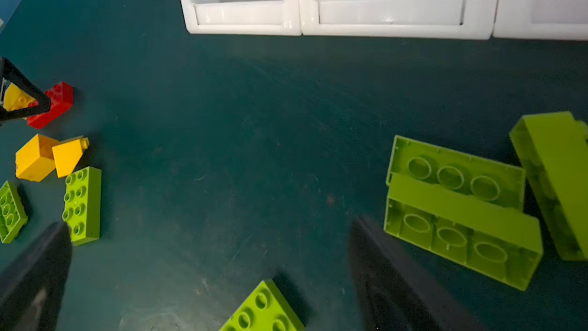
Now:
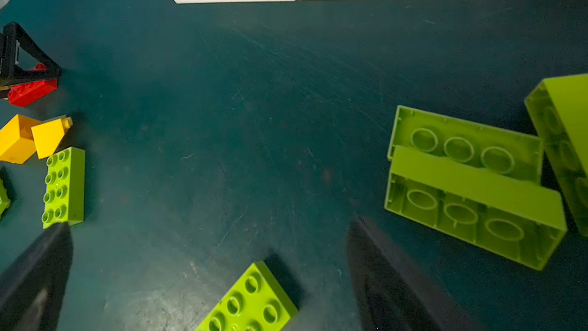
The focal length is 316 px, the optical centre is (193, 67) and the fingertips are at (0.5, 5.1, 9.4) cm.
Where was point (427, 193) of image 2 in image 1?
[421, 218]
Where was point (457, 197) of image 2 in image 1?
[449, 222]
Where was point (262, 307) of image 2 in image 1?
[271, 322]
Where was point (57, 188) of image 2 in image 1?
[76, 206]
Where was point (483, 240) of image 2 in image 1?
[473, 261]
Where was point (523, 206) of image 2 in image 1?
[506, 231]
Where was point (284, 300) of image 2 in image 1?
[291, 316]
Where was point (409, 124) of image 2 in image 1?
[405, 153]
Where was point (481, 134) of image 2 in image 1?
[471, 164]
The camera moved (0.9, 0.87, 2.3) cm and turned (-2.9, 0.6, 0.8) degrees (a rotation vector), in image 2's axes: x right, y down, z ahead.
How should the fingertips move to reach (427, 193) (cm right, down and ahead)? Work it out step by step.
Match in image 1: (421, 218)
Lens distortion: small
Without the rotation = (421, 218) rotated by (2.9, -0.6, -0.8) degrees = (413, 195)
Disparity in x = 413 − 427 = -14 px
Pixels from centre = 413 − 193 = 220 px
Depth = (focal length × move right − pixels from centre × move ahead) ÷ disparity = (316 × 0.9 − 220 × 2.3) ÷ (-14) = (284.4 − 506) ÷ (-14) = -221.6 ÷ (-14) = 15.8 cm
Right of the camera ≈ 11.7 cm
Down from the camera ≈ 6.0 cm
Offset = (right, down, depth) − fingertips = (11.7, 6.0, 15.8) − (0.5, 5.1, 9.4) = (11.2, 0.9, 6.4) cm
Would closing now pinch that exact spot? no
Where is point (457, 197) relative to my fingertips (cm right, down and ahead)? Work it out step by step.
Match in image 1: (449, 222)
Lens distortion: small
Without the rotation = (449, 222) rotated by (2.9, -0.6, -0.8) degrees = (440, 198)
Disparity in x = 440 − 457 = -17 px
Pixels from centre = 440 − 193 = 247 px
Depth = (focal length × move right − pixels from centre × move ahead) ÷ disparity = (316 × 0.9 − 247 × 2.3) ÷ (-17) = (284.4 − 568.1) ÷ (-17) = -283.7 ÷ (-17) = 16.7 cm
Right of the camera ≈ 14.0 cm
Down from the camera ≈ 6.5 cm
Offset = (right, down, depth) − fingertips = (14.0, 6.5, 16.7) − (0.5, 5.1, 9.4) = (13.5, 1.4, 7.3) cm
Would closing now pinch that exact spot? no
